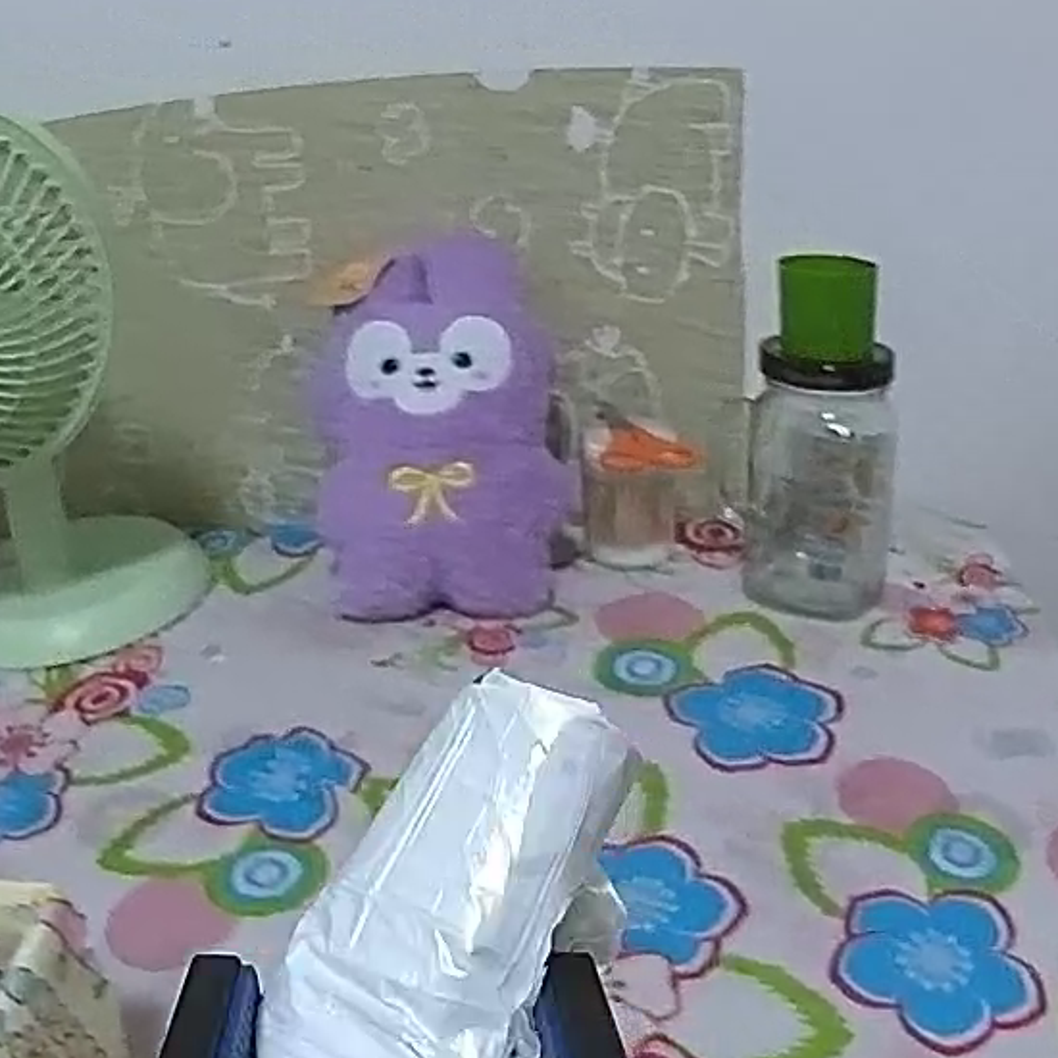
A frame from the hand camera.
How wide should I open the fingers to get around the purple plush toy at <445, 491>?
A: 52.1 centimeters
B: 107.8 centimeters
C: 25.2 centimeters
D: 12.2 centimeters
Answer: D: 12.2 centimeters
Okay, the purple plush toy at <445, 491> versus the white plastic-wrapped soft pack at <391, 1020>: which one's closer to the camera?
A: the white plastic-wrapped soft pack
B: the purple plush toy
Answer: A: the white plastic-wrapped soft pack
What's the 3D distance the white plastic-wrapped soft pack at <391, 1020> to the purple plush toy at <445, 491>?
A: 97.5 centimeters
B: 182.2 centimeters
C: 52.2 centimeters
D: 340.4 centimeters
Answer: C: 52.2 centimeters
